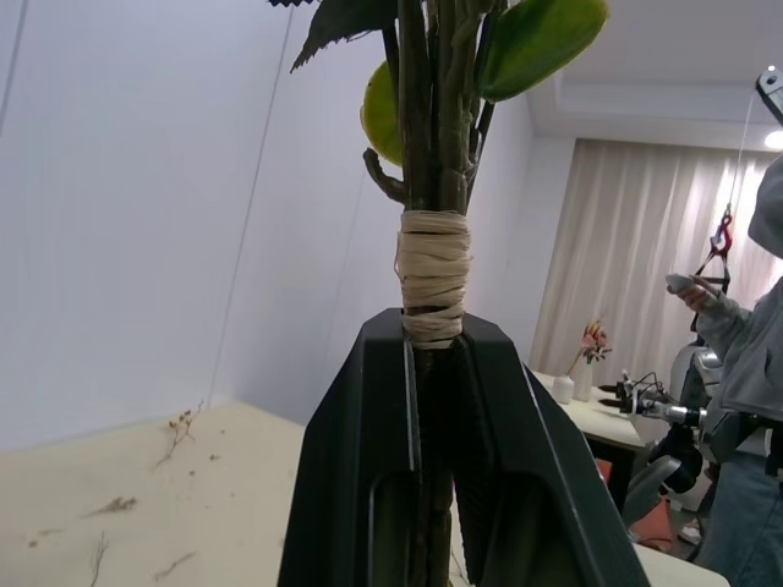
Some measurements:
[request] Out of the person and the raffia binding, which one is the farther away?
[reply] person
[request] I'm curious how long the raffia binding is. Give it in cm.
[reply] 2.3
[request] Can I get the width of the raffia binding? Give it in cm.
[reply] 1.1
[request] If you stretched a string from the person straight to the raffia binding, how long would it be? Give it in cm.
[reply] 122.5
